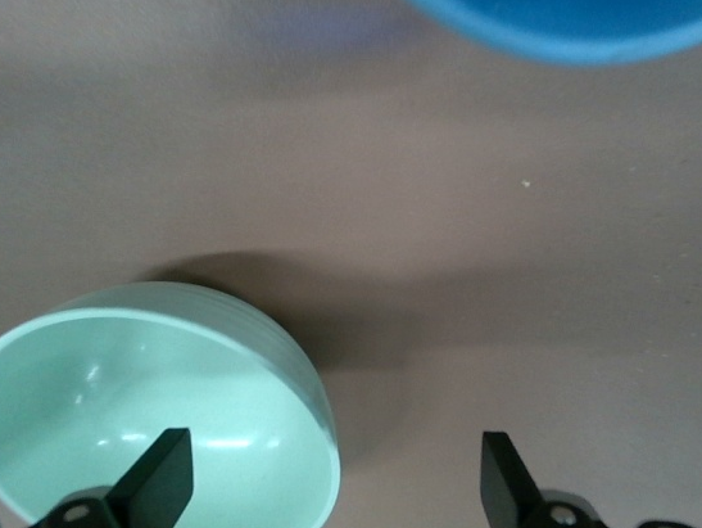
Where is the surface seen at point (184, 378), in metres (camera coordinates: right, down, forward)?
(-0.075, 0.052, 0.227)

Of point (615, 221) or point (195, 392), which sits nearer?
point (615, 221)

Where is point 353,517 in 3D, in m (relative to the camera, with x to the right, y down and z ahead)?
(0.002, 0.142, 0.278)

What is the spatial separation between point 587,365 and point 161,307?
0.181 m

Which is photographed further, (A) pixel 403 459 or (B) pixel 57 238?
(A) pixel 403 459

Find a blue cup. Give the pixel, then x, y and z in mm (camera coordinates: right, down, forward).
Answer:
[578,1], at (51, -59, 109)

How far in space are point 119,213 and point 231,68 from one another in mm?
75

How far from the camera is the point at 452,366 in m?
0.225

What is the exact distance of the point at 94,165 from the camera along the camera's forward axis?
0.192 metres

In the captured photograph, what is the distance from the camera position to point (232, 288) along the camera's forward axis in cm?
21.4

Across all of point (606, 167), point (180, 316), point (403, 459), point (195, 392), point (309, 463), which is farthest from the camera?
point (403, 459)

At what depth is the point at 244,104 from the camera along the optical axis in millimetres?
178

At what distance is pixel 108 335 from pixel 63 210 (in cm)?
5.4

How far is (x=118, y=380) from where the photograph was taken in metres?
0.222

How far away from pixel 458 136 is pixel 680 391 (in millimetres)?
163

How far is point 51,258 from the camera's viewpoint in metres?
0.213

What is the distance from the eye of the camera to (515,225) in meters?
0.192

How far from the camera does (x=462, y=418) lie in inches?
9.42
